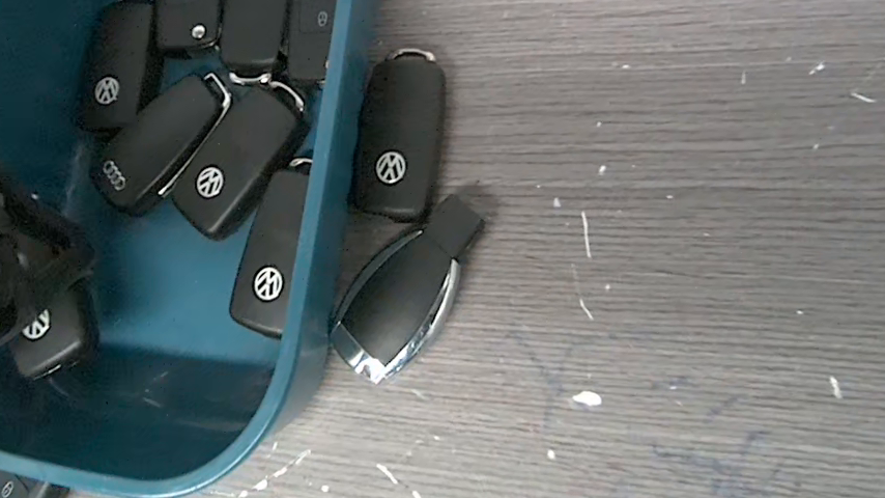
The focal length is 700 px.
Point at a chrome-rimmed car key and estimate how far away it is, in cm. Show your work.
Location: (250, 144)
Edges: (198, 228), (282, 83)
Apparent span = √((282 - 198)² + (228 - 83)²) = 168 px
Physical span ≈ 6.8 cm
Depth = focal length · physical span / apparent span = 700 · 6.8 / 168 = 28.3 cm
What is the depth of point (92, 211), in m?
0.329
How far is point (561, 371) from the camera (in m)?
0.260
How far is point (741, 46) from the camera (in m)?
0.272
